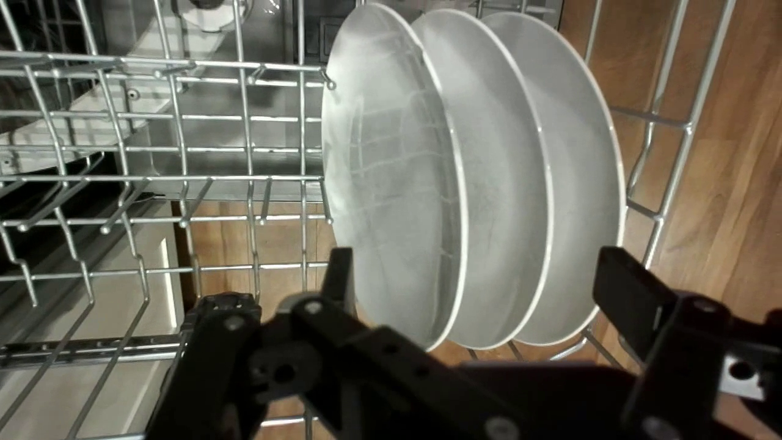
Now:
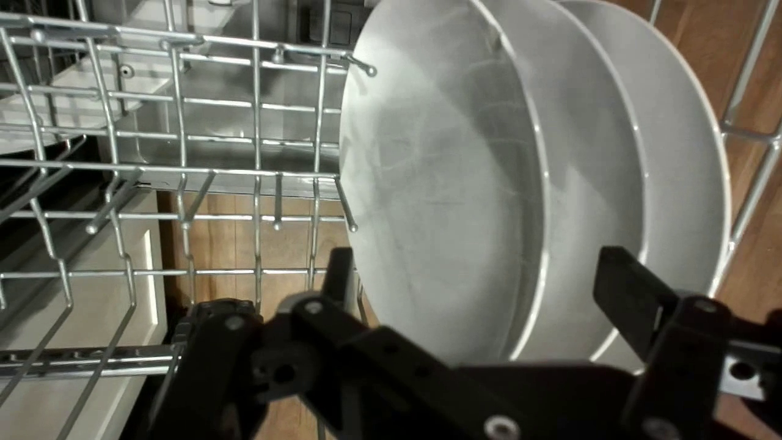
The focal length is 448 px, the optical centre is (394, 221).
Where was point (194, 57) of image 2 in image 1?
[189, 79]
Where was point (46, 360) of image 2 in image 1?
[72, 349]
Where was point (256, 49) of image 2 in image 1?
[242, 69]
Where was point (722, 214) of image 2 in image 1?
[618, 197]
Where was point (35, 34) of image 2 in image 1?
[54, 68]
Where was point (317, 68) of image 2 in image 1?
[297, 83]
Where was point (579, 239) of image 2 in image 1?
[508, 224]
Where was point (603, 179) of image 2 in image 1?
[520, 172]
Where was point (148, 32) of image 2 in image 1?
[148, 60]
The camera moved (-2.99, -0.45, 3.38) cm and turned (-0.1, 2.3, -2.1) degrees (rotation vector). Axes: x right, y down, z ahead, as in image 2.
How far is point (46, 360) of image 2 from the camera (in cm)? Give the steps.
In image 1: (72, 349)
Lens distortion: small
Without the rotation = (72, 349) rotated by (0.1, -2.3, 2.1) degrees = (39, 339)
Shift in y = 339 - 360 = -21 px
Pixels from centre = 339 - 221 = 118 px
Depth = (focal length * move down - pixels from centre * move ahead) / shift = (448 * (-0.45) - 118 * 3.38) / (-21) = (-201.6 - 398.84) / (-21) = -600.44 / (-21) = 28.6 cm
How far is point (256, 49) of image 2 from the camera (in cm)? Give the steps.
In image 1: (242, 69)
Lens distortion: small
Without the rotation = (242, 69) rotated by (0.1, -2.3, 2.1) degrees = (227, 60)
Shift in x = 227 - 256 = -29 px
Pixels from centre = 227 - 394 = -167 px
Depth = (focal length * move right - pixels from centre * move ahead) / shift = (448 * (-2.99) - (-167) * 3.38) / (-29) = (-1339.52 - (-564.46)) / (-29) = -775.06 / (-29) = 26.7 cm
